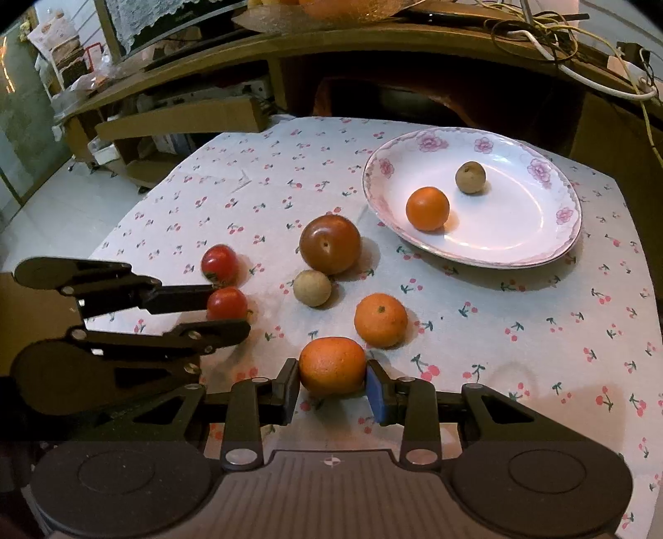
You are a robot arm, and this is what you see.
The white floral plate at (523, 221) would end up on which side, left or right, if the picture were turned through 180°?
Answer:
left
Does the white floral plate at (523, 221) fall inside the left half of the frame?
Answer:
no
